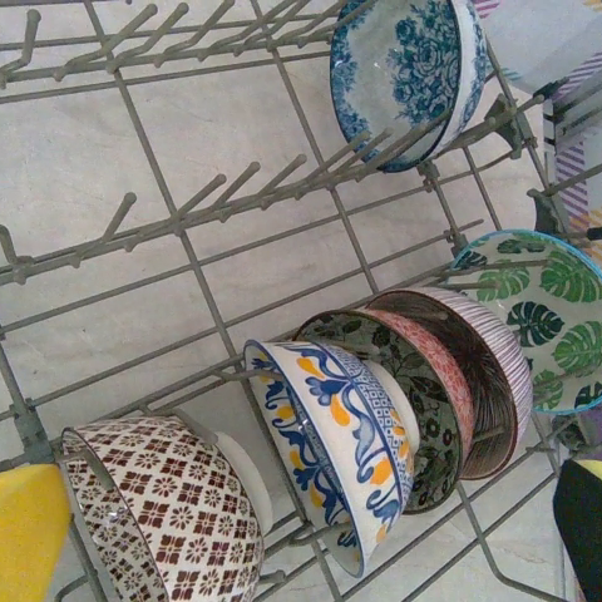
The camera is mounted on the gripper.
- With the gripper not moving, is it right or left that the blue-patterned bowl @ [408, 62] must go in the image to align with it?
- Left
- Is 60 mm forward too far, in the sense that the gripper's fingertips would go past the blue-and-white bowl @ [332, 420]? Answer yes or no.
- No
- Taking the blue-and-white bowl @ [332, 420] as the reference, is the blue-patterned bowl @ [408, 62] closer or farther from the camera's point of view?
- Farther
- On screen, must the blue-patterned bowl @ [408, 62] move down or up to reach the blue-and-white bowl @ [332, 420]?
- Down
